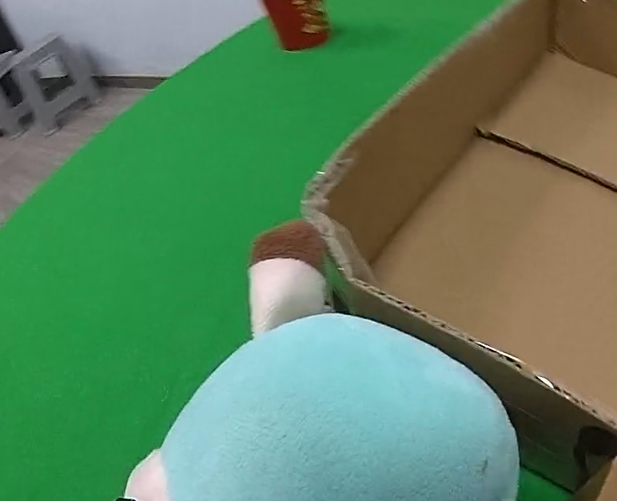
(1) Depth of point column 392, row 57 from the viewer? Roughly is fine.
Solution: 0.43 metres
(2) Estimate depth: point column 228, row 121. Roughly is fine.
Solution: 0.40 metres
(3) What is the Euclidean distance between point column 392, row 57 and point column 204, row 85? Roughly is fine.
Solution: 0.18 metres
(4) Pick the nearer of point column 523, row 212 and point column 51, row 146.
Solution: point column 523, row 212
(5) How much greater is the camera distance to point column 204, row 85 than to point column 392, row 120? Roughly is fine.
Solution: 0.25 metres
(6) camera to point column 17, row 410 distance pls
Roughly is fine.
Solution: 0.25 metres
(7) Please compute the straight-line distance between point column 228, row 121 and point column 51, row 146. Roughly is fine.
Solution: 2.10 metres
